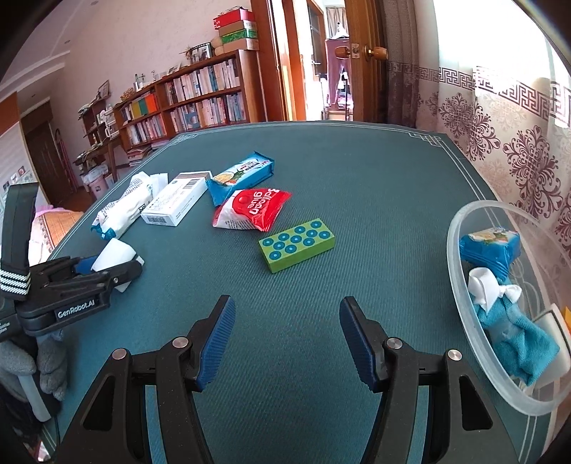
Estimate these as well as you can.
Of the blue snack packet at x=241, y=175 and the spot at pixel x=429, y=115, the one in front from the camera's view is the blue snack packet at x=241, y=175.
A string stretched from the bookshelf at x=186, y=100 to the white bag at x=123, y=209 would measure 1560 mm.
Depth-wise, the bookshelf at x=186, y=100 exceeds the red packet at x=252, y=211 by 1085 mm.
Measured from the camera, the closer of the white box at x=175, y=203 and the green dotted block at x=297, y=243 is the green dotted block.
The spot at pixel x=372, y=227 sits 206 mm from the camera.
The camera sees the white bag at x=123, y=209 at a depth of 240 mm.
